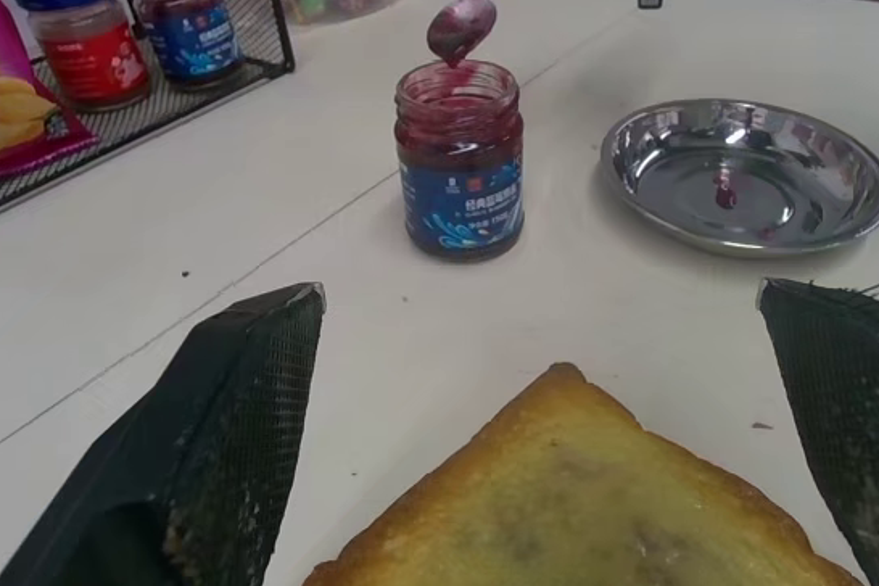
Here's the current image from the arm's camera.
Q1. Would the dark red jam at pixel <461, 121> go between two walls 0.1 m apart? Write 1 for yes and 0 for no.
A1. 1

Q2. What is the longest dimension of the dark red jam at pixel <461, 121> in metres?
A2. Approx. 0.089 m

